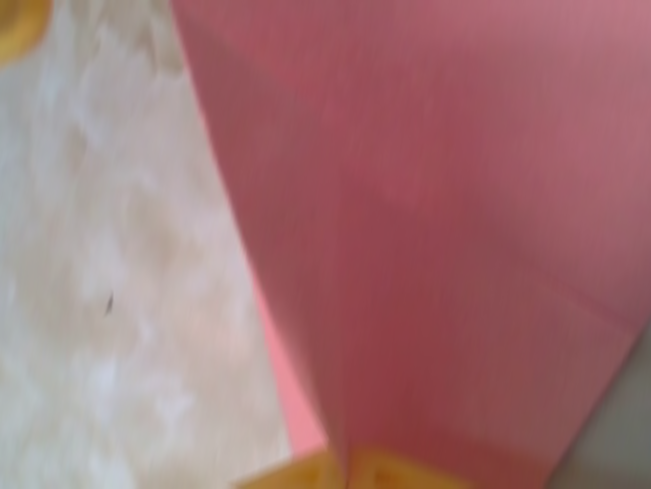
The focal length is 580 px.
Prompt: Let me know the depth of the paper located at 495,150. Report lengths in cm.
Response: 9.3 cm

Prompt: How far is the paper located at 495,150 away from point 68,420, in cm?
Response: 14.4 cm

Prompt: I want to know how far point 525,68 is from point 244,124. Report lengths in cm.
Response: 6.1 cm

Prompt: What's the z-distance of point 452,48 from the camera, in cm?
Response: 9.7 cm

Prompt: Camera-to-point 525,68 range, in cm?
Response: 9.0 cm

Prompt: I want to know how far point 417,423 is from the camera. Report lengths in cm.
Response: 10.1 cm

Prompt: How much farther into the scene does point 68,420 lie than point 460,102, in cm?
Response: 7.2 cm

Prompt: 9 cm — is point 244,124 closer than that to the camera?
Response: no

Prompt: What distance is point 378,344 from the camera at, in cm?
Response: 10.6 cm

